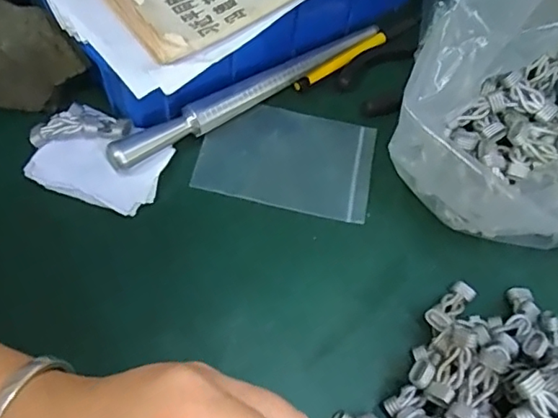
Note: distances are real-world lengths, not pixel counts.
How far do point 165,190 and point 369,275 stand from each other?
0.149 meters

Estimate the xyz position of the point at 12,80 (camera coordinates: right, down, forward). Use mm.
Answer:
(-174, -84, 357)

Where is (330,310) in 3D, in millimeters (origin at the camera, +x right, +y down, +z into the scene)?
(33, 66, 351)

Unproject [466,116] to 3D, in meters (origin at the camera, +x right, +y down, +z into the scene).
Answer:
(0.127, -0.062, 0.368)

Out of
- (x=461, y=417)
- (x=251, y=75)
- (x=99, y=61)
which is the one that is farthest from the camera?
(x=251, y=75)

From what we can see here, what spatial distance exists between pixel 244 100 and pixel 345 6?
10.6 cm

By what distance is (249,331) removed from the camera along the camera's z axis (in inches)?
13.20

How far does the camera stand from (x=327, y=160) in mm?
395

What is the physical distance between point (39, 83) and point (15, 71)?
2.0cm

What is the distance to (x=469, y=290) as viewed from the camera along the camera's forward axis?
35.3cm

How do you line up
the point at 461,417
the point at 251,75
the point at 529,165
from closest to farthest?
1. the point at 461,417
2. the point at 529,165
3. the point at 251,75

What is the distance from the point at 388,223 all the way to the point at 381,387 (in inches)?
4.34

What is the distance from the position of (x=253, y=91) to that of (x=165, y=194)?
0.097 metres

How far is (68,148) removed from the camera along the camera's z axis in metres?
0.364

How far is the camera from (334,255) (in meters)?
0.367

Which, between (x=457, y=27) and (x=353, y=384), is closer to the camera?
(x=457, y=27)

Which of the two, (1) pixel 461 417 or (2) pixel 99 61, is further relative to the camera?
(2) pixel 99 61

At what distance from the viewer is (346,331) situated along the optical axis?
1.133ft

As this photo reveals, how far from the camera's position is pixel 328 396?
0.321 metres

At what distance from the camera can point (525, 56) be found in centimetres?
31.0

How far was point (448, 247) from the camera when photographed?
0.377 metres
